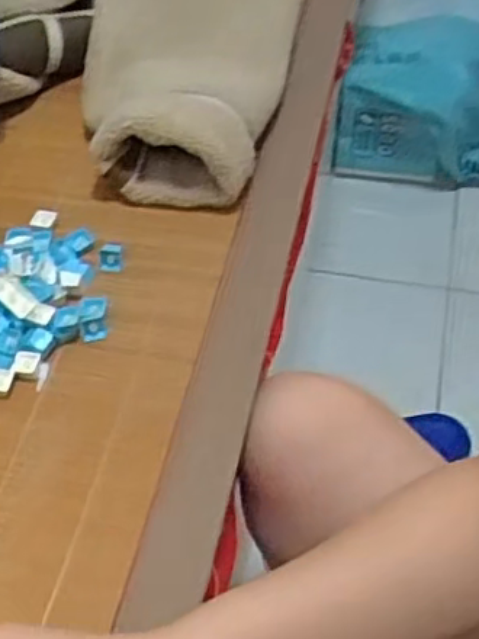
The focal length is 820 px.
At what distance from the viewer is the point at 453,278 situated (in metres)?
1.29

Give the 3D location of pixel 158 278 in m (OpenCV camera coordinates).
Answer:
(-0.063, -0.031, 0.634)

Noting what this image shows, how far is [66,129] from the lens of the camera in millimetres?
764

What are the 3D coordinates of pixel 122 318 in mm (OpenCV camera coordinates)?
(-87, 0, 603)

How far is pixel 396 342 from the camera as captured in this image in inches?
50.26

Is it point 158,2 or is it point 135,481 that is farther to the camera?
point 158,2

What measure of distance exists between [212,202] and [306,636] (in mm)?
390

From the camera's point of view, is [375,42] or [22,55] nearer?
[22,55]

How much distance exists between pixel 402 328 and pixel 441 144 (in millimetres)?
308

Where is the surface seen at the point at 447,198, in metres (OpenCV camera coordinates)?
(0.336, -0.194, 1.404)

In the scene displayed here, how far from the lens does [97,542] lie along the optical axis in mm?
491

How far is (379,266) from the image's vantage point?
1.28m

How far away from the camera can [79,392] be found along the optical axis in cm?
56.1

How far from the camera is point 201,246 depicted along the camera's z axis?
65.8 centimetres

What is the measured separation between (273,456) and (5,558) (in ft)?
0.64

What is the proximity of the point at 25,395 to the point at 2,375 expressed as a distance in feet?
0.07

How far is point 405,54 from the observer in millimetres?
1375

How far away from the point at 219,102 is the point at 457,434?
586 millimetres

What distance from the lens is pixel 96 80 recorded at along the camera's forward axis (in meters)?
0.73

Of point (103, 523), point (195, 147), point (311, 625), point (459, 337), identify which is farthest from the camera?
point (459, 337)

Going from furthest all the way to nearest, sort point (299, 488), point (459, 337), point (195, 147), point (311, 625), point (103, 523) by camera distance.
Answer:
point (459, 337) > point (195, 147) > point (299, 488) > point (103, 523) > point (311, 625)

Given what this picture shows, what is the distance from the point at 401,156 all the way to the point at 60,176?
814 millimetres

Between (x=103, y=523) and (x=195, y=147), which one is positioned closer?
(x=103, y=523)
